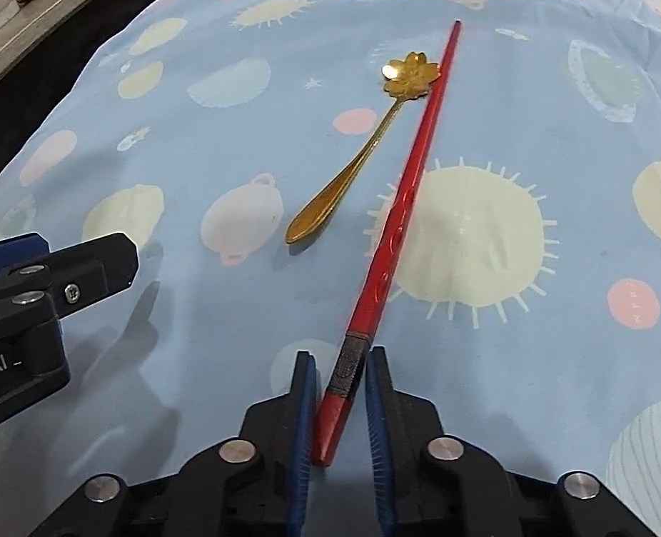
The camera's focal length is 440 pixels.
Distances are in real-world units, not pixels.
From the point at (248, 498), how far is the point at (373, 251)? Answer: 9.7 cm
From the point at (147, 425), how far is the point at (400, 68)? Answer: 18.3 cm
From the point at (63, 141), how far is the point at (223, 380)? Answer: 21.5 cm
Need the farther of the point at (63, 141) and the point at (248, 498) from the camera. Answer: The point at (63, 141)
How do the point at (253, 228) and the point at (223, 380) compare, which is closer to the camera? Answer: The point at (223, 380)
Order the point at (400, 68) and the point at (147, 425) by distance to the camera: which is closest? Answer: The point at (147, 425)
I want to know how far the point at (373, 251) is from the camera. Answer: 15.0 cm
